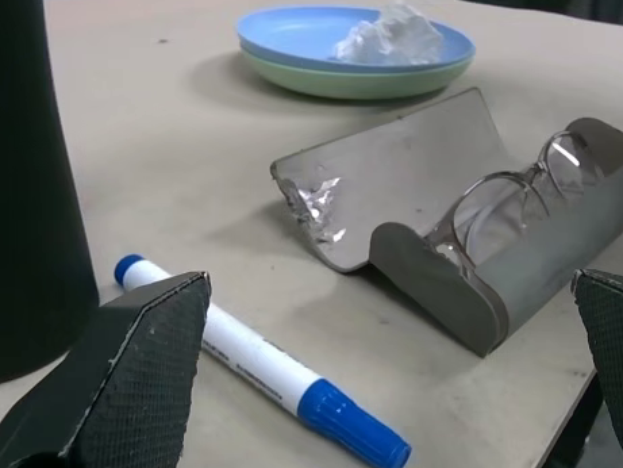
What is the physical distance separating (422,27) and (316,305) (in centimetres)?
27.4

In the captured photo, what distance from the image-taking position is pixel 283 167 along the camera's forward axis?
0.714ft

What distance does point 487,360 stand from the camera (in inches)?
6.61

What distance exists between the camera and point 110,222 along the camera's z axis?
24.0 cm

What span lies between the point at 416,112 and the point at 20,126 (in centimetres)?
17.5

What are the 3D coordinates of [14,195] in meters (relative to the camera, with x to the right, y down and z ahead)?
(-0.076, -0.010, 0.142)

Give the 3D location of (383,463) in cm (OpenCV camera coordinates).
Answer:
(1.8, 5.8, 13.2)

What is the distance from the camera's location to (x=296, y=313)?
18.9cm

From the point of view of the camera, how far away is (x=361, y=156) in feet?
0.769

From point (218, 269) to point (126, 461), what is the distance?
0.474 ft

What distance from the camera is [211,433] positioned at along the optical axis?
14.7cm

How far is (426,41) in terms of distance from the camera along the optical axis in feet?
1.275

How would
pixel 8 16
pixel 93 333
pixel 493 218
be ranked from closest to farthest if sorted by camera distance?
pixel 93 333
pixel 8 16
pixel 493 218

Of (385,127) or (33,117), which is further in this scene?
(385,127)

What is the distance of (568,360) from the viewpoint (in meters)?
0.166

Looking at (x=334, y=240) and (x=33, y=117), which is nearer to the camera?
(x=33, y=117)

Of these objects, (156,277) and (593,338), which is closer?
(593,338)

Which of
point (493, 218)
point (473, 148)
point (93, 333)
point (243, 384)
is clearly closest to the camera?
point (93, 333)

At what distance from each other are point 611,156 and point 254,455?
204 millimetres

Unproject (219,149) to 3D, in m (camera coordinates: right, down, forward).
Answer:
(-0.051, -0.047, 0.305)

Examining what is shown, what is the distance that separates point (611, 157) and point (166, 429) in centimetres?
23.2

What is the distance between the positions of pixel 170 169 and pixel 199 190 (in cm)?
2.9

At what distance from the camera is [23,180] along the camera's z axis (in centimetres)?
14.3
